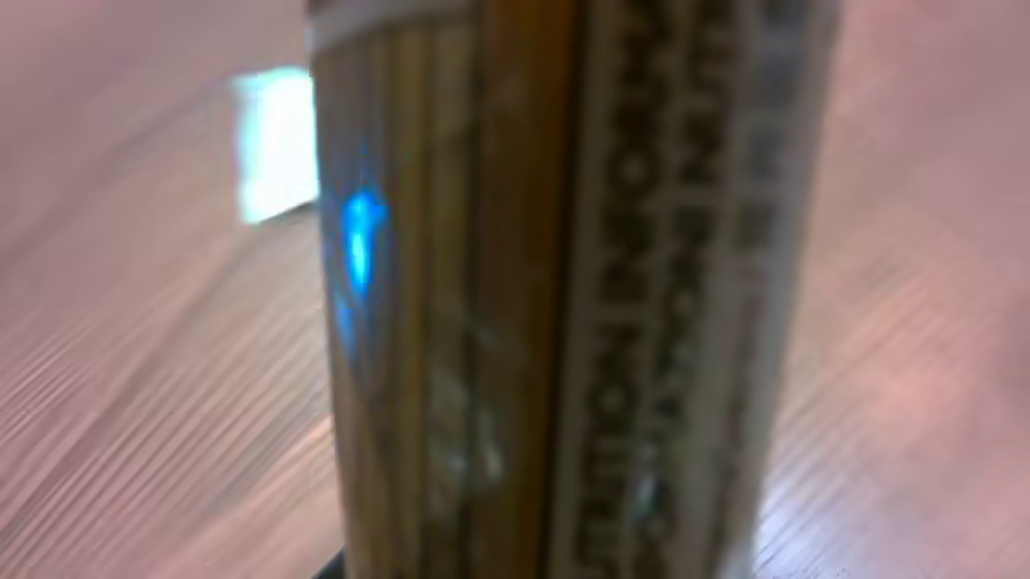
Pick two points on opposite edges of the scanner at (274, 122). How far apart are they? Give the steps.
Real size: about 9.5 cm
Edge pixels: (272, 67), (278, 215)
Apparent size = sqrt((278 - 272)^2 + (215 - 67)^2) = 148 px
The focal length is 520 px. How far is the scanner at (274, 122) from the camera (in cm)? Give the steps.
Depth = focal length * real size / apparent size = 520 * 9.5 / 148 = 33.4 cm
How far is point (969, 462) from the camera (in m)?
0.318
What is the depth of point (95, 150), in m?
0.331
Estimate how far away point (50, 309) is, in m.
0.330
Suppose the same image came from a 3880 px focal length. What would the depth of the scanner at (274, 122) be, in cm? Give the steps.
Depth = focal length * real size / apparent size = 3880 * 9.5 / 148 = 249.1 cm
